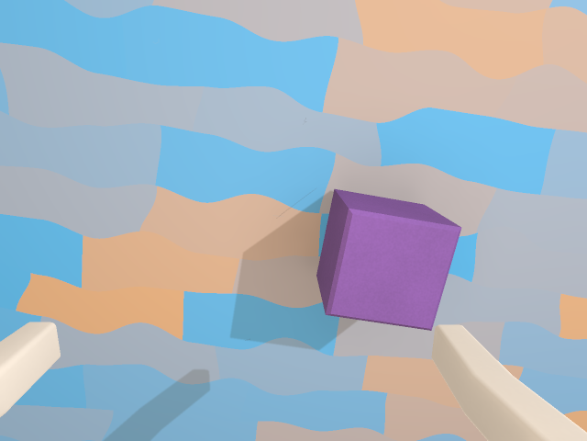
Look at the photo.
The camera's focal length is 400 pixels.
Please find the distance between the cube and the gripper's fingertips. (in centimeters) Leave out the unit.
5

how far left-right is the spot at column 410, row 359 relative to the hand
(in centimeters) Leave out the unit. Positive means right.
6

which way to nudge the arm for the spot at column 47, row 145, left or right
left

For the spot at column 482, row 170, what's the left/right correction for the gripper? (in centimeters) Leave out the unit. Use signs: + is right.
9

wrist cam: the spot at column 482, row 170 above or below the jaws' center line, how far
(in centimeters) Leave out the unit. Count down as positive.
-3

